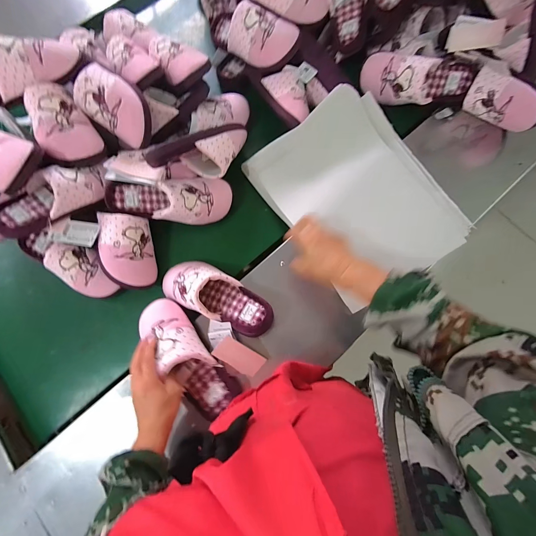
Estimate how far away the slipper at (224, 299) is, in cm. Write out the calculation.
Opposite edges: (166, 272), (273, 323)
Real size across the view ≈ 22.0 cm
Apparent size = √((273 - 166)² + (323 - 272)²) = 119 px
Focal length ≈ 270 px
Distance = focal length × real size / apparent size = 270 × 22.0 / 119 = 49.9 cm
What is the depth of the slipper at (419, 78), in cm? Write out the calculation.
Opposite edges: (360, 75), (472, 84)
Real size across the view ≈ 24.3 cm
Apparent size = √((472 - 360)² + (84 - 75)²) = 112 px
Distance = focal length × real size / apparent size = 270 × 24.3 / 112 = 58.6 cm
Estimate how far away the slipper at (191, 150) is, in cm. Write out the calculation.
Opposite edges: (143, 157), (247, 133)
Real size across the view ≈ 21.0 cm
Apparent size = √((247 - 143)² + (157 - 133)²) = 107 px
Distance = focal length × real size / apparent size = 270 × 21.0 / 107 = 53.0 cm
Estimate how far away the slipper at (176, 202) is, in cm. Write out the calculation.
Opposite edges: (105, 201), (232, 201)
Real size across the view ≈ 25.5 cm
Apparent size = 232 - 105 = 127 px
Distance = focal length × real size / apparent size = 270 × 25.5 / 127 = 54.2 cm
